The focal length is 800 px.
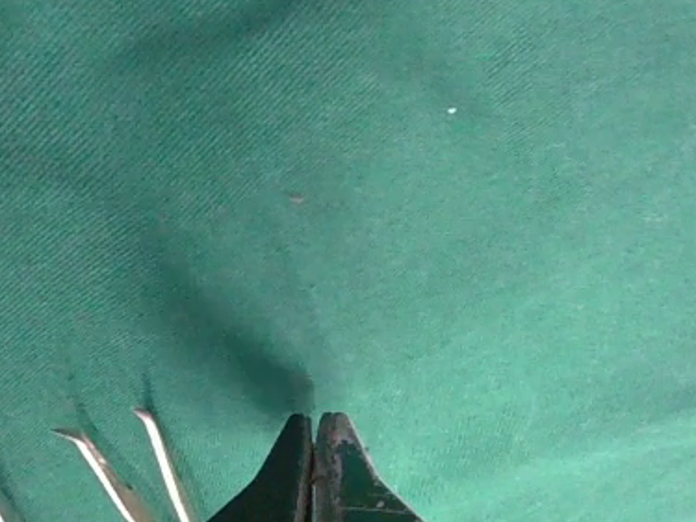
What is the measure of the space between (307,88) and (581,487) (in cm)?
14.0

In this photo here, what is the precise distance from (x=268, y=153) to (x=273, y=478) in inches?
1.79

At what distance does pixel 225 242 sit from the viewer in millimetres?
124

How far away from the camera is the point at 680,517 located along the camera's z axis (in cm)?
22.9

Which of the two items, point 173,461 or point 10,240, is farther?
point 173,461

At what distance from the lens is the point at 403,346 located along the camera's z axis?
0.494 ft

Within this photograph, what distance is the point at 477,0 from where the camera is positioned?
0.360 feet

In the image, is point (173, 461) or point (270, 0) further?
point (173, 461)

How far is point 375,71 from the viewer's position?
0.112 meters

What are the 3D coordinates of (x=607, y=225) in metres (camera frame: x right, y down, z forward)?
(0.045, -0.006, 0.143)

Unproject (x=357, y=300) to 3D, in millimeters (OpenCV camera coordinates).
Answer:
(1, 7, 140)

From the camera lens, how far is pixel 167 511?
0.542 ft

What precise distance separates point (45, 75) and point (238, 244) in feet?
0.125

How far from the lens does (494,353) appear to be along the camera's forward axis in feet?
0.520

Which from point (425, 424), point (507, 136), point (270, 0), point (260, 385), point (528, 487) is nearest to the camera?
point (270, 0)

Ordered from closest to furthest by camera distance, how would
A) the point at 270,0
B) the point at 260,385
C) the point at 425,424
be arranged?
the point at 270,0 → the point at 260,385 → the point at 425,424

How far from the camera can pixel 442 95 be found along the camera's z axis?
11.7cm

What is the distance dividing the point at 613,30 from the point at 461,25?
2.4 cm

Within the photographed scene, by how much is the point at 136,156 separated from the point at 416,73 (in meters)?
0.040

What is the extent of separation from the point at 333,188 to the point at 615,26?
1.81 inches

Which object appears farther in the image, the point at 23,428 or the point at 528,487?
the point at 528,487

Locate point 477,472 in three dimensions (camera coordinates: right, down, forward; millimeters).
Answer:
(30, 50, 186)

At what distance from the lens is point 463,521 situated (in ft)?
0.654
